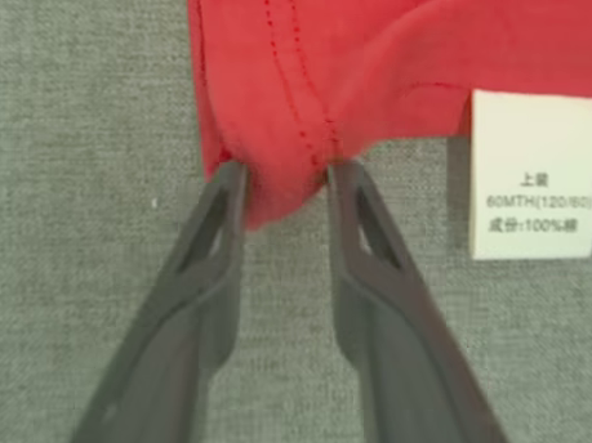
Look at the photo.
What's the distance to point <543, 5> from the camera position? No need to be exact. Around 0.11m.
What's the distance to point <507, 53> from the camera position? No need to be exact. Around 0.12m.
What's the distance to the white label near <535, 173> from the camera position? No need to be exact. Around 0.12m.
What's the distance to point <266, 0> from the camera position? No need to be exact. Around 0.12m.
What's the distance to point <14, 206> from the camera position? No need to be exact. Around 0.12m.
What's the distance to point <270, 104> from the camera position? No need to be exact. Around 0.11m.
